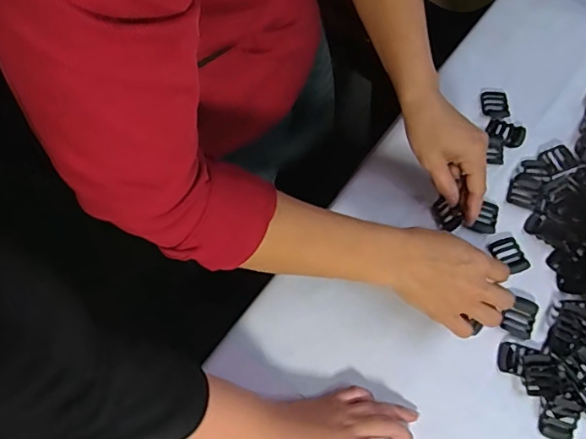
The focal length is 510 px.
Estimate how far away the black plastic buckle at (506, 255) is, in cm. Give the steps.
Endpoints: (498, 239), (518, 273)
True size ≈ 4.0 cm
Size in the image = √((518 − 498)² + (273 − 239)²) = 39 px
Distance from the camera = focal length × true size ÷ size in the image = 510 × 4.0 ÷ 39 = 52.3 cm
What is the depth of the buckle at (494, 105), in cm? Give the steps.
Endpoints: (480, 105), (508, 105)
True size ≈ 3.3 cm
Size in the image = 508 − 480 = 28 px
Distance from the camera = focal length × true size ÷ size in the image = 510 × 3.3 ÷ 28 = 60.1 cm
